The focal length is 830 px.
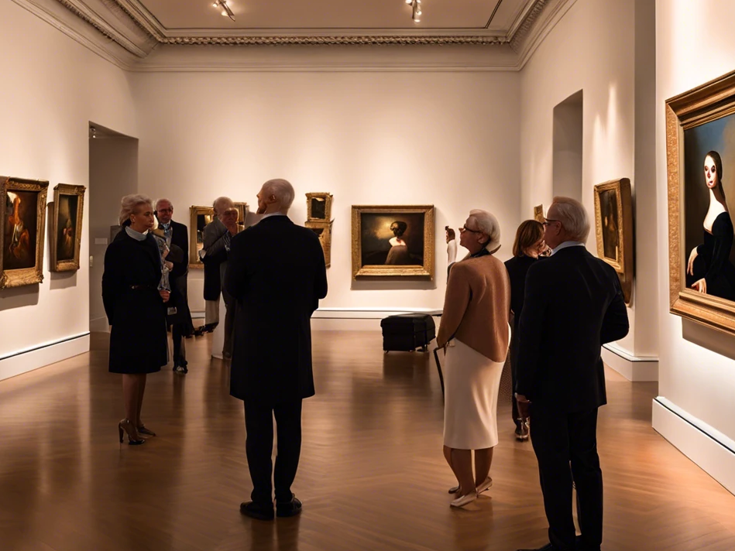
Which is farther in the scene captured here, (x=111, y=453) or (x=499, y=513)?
(x=111, y=453)

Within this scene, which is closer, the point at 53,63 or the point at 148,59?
the point at 53,63

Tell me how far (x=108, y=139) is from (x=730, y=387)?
51.2 ft

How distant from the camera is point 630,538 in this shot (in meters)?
5.71

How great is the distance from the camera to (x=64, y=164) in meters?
14.5

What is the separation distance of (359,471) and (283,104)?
13.2 metres

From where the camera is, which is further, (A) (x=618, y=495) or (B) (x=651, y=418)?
(B) (x=651, y=418)

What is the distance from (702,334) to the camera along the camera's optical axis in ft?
25.0

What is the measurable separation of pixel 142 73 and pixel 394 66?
5816 millimetres

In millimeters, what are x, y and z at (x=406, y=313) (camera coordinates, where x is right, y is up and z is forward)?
(732, -727, 15934)

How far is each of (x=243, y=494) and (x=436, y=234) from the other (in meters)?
13.2

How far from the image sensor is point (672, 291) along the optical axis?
8.01m

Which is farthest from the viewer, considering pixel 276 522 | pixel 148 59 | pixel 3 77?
pixel 148 59

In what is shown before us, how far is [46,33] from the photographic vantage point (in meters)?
13.5

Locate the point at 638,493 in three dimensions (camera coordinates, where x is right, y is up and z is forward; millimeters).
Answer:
(2150, -1730, 6772)

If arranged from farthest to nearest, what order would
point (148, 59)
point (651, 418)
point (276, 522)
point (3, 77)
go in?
point (148, 59) > point (3, 77) > point (651, 418) > point (276, 522)

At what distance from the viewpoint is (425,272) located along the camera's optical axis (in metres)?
19.1

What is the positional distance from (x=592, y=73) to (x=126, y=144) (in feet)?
36.0

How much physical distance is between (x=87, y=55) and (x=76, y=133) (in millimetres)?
1716

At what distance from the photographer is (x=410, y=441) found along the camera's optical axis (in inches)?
333

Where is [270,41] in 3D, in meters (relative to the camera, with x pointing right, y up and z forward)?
(-2.17, 5.24, 18.50)

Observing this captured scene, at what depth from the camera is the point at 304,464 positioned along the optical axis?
24.7 ft

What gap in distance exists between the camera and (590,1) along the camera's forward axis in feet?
42.6
